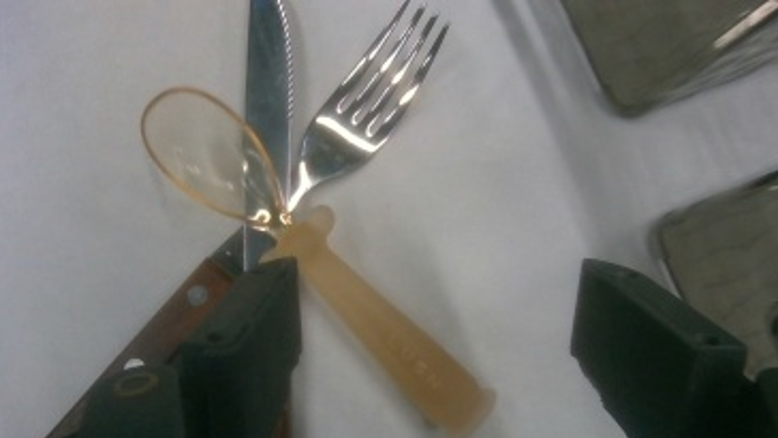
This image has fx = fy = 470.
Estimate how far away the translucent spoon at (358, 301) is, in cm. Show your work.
Physical size ≈ 14.7 cm
Endpoints: (155, 98), (478, 422)
Apparent size = √((478 - 155)² + (422 - 98)²) = 457 px
Distance from the camera = focal length · physical size / apparent size = 470 · 14.7 / 457 = 15.1 cm
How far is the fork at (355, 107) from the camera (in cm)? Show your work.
Physical size ≈ 2.4 cm
Endpoints: (336, 92), (390, 134)
Apparent size = √((390 - 336)² + (134 - 92)²) = 68 px
Distance from the camera = focal length · physical size / apparent size = 470 · 2.4 / 68 = 16.6 cm
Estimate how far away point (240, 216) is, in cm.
15.1
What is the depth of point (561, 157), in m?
0.167
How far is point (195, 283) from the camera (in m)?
0.138
